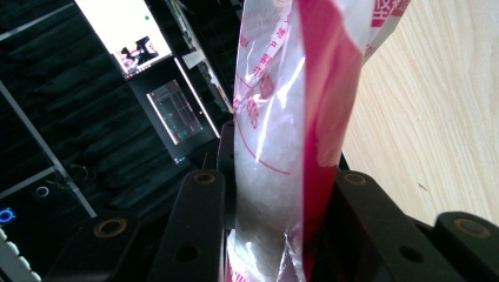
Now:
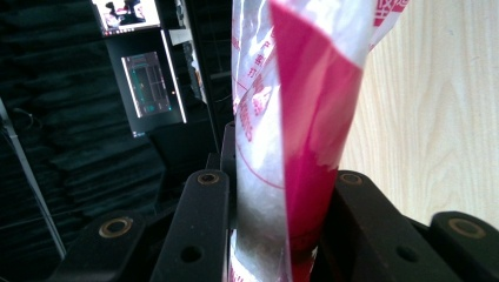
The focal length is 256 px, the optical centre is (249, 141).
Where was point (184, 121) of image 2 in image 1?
[217, 136]
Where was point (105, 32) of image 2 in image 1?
[126, 75]
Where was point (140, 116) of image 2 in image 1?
[177, 143]
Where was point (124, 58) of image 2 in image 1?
[148, 93]
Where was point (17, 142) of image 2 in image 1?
[80, 194]
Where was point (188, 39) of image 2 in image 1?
[202, 59]
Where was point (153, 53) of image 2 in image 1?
[173, 81]
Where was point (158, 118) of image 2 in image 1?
[193, 140]
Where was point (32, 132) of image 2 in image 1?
[89, 182]
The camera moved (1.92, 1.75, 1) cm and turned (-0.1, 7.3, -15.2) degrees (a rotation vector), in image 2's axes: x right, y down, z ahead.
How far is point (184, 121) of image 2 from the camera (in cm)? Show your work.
Match in image 1: (217, 136)
Lens distortion: small
Corrected for the turn = (217, 136) rotated by (0.1, -7.3, 15.2) degrees = (186, 123)
Disparity in x = 186 - 184 = 2 px, too small to triangulate
Estimated depth ~ 235.6 cm
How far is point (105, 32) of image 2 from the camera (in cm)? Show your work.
Match in image 1: (126, 75)
Lens distortion: small
Corrected for the turn = (126, 75) rotated by (0.1, -7.3, 15.2) degrees = (107, 33)
Disparity in x = 107 - 105 = 2 px, too small to triangulate
Estimated depth ~ 205.5 cm
